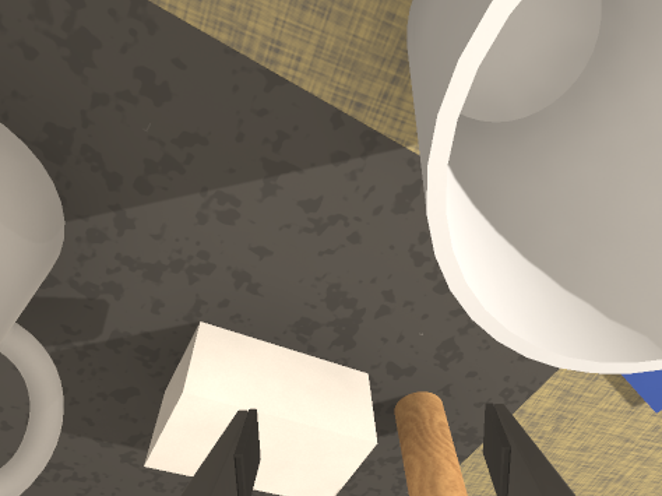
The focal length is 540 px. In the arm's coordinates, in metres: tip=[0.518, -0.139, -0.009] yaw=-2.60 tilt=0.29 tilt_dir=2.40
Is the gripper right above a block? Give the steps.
Block: pixel (289, 403)
Spot straight below the gripper: (350, 261)
Gap right in the picture ≈ -0.026 m
Gap up in the picture ≈ -0.044 m
Picture right, in the arm's axes = (cos(yaw), sin(yaw)) = (cos(-2.60), sin(-2.60)) = (-0.857, -0.516)
Picture up, in the arm's axes = (-sin(yaw), cos(yaw)) = (0.516, -0.857)
Move = gap right × picture right + gap up × picture up = -0.026 × (-0.857, -0.516) + (-0.044) × (0.516, -0.857) = (0.000, 0.051) m
Goal = tip + move = (0.518, -0.139) + (0.000, 0.051) = (0.518, -0.088) m
Distance to move = √(0.000² + 0.051²) = 0.051 m
Lined up (within 0.02 m)? 0.051 ≥ 0.02, so no
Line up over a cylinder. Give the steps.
Cylinder: pixel (432, 470)
Spot straight below the gripper: (350, 261)
Gap right in the picture ≈ 0.028 m
Gap up in the picture ≈ -0.078 m
Picture right, in the arm's axes = (cos(yaw), sin(yaw)) = (cos(-2.60), sin(-2.60)) = (-0.857, -0.516)
Picture up, in the arm's axes = (-sin(yaw), cos(yaw)) = (0.516, -0.857)
Move = gap right × picture right + gap up × picture up = 0.028 × (-0.857, -0.516) + (-0.078) × (0.516, -0.857) = (-0.064, 0.052) m
Goal = tip + move = (0.518, -0.139) + (-0.064, 0.052) = (0.454, -0.087) m
Distance to move = √((-0.064)² + 0.052²) = 0.082 m
Already lined up (within 0.02 m)? 0.082 ≥ 0.02, so no
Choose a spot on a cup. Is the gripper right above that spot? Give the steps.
Cup: pixel (627, 120)
Spot straight below the gripper: (350, 261)
Gap right in the picture ≈ 0.079 m
Gap up in the picture ≈ 0.067 m
Picture right, in the arm's axes = (cos(yaw), sin(yaw)) = (cos(-2.60), sin(-2.60)) = (-0.857, -0.516)
Picture up, in the arm's axes = (-sin(yaw), cos(yaw)) = (0.516, -0.857)
Move = gap right × picture right + gap up × picture up = 0.079 × (-0.857, -0.516) + 0.067 × (0.516, -0.857) = (-0.033, -0.098) m
Goal = tip + move = (0.518, -0.139) + (-0.033, -0.098) = (0.485, -0.237) m
Distance to move = √((-0.033)² + (-0.098)²) = 0.103 m
Lined up (within 0.02 m)? 0.103 ≥ 0.02, so no
